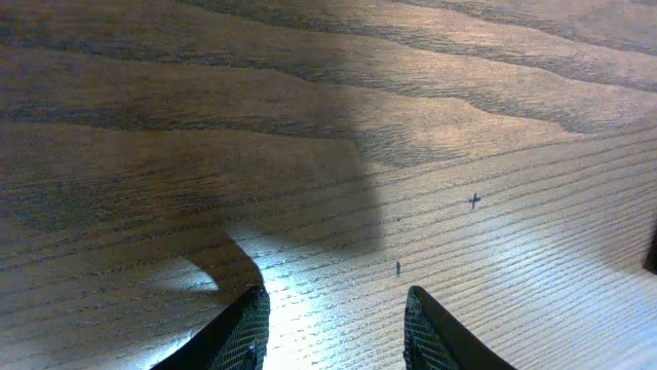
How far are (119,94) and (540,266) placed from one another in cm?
17.4

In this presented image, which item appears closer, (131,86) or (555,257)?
(131,86)

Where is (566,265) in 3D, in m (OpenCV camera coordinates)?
(0.116, 0.040, 0.163)

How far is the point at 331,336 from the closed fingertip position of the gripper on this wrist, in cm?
2.4

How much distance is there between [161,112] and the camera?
74 mm

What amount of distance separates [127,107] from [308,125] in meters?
0.042

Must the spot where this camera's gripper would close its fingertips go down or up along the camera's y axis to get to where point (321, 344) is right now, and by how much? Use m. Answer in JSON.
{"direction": "down", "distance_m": 0.019}

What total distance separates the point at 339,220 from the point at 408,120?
37 millimetres

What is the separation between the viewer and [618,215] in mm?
171

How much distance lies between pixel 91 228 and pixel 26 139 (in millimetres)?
22

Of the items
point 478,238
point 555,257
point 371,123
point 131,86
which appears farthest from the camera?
point 555,257

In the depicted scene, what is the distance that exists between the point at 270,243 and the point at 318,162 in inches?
1.03

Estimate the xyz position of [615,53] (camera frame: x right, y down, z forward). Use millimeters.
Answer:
(117, -54, 136)

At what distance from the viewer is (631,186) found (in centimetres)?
17.0

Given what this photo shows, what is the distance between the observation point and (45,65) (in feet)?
0.211

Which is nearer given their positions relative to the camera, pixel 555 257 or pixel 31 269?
pixel 31 269

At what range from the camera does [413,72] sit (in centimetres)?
9.9

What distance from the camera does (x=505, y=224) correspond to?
135 millimetres

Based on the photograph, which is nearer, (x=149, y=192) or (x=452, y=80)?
(x=149, y=192)

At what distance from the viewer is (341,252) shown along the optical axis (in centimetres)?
10.5

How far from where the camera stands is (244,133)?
0.273ft

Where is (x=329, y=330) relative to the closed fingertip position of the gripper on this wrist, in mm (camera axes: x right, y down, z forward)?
(0, 15, 15)

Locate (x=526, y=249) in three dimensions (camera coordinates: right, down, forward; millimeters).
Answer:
(85, 28, 145)

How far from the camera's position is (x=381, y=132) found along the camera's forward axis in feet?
0.326

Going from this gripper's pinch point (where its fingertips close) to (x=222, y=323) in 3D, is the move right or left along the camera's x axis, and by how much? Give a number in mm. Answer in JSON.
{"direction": "left", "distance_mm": 22}

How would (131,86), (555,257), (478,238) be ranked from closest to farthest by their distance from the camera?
(131,86), (478,238), (555,257)
